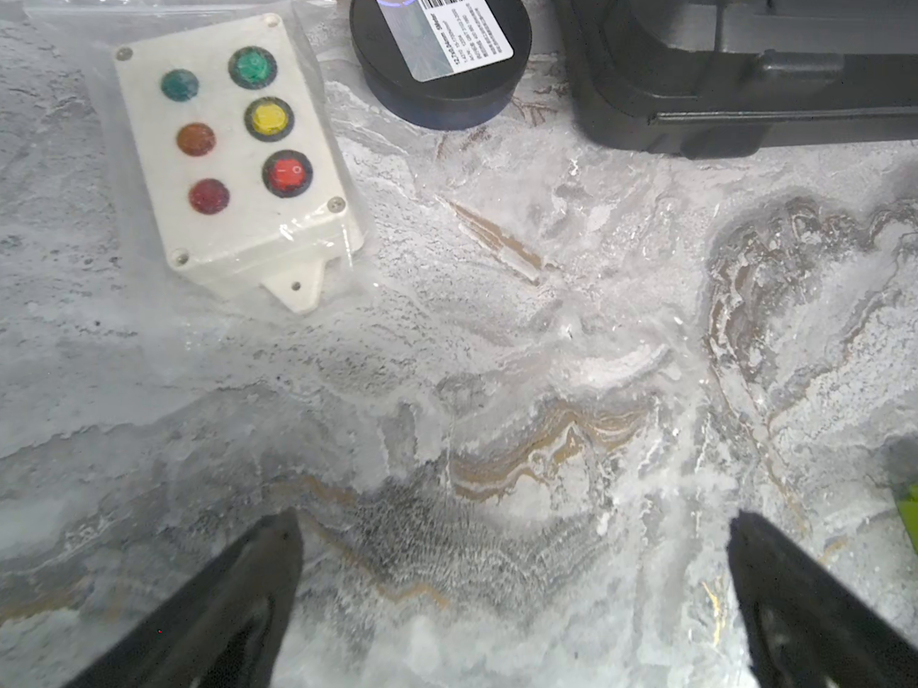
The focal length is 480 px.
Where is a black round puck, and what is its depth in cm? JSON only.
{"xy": [441, 32], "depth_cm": 21.7}
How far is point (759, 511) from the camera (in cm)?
18.9
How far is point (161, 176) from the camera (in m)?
0.155
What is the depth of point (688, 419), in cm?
19.6
